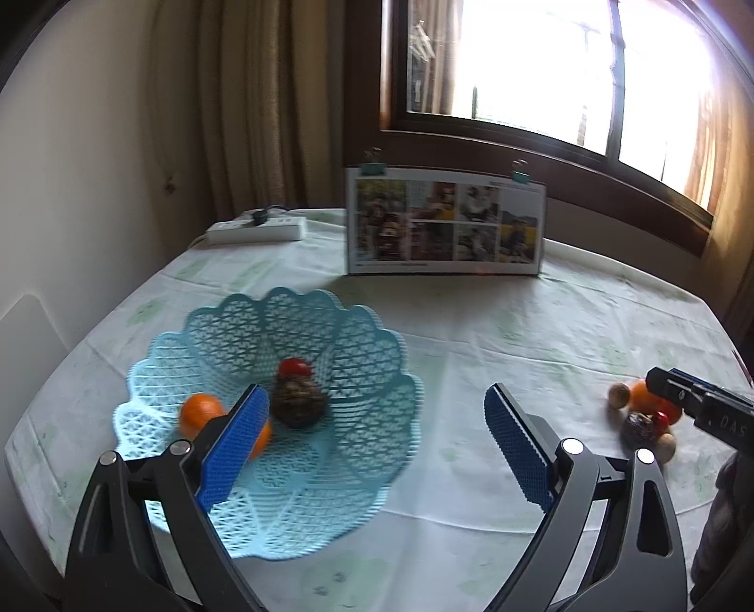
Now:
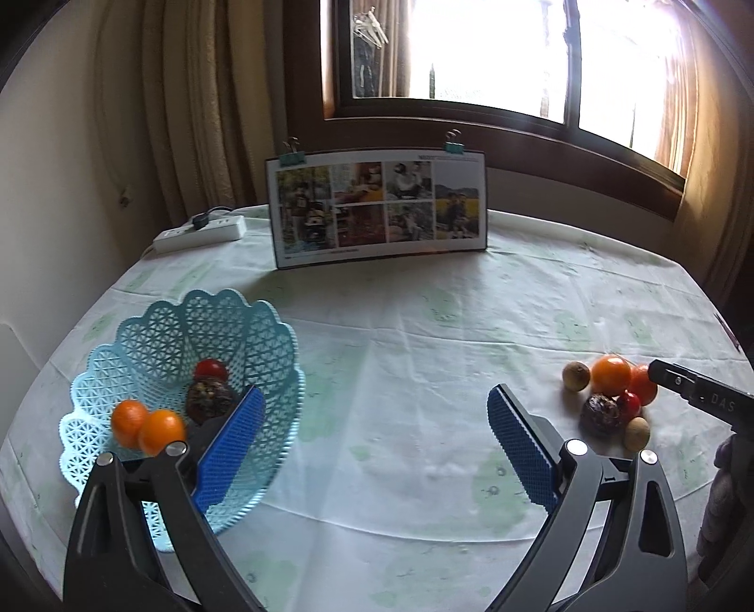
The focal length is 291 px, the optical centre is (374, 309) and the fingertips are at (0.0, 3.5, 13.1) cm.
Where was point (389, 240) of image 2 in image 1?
[456, 258]
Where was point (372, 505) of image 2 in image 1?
[460, 502]
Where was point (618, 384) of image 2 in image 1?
[652, 404]
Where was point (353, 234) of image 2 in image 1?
[424, 249]
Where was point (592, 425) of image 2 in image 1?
[632, 437]
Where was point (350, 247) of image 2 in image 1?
[420, 261]
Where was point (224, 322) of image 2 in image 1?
[311, 322]
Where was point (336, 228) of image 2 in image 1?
[409, 241]
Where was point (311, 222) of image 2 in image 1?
[386, 233]
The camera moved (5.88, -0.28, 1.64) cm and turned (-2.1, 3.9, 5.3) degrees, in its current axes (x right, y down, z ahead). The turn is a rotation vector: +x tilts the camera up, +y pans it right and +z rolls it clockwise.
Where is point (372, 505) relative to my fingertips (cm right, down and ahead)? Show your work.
Same point in image 1: (460, 502)
Lens distortion: too large to triangulate
Depth ≈ 14.9 cm
Right of the camera ≈ -0.1 cm
Down from the camera ≈ 12.1 cm
From the fingertips = (right, down, depth) - fingertips = (-0.1, 12.1, 14.9) - (0.0, 3.5, 13.1) = (-0.1, 8.6, 1.8) cm
Between the fingers? no
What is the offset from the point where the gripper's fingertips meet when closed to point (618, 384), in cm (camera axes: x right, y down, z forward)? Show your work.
Same point in image 1: (652, 404)
Lens distortion: too large to triangulate
Depth ≈ 17.2 cm
Right of the camera ≈ 20.4 cm
Down from the camera ≈ 6.3 cm
From the fingertips = (right, down, depth) - fingertips = (20.4, 6.3, 17.2) - (0.0, 3.5, 13.1) = (20.4, 2.8, 4.1) cm
Between the fingers? no
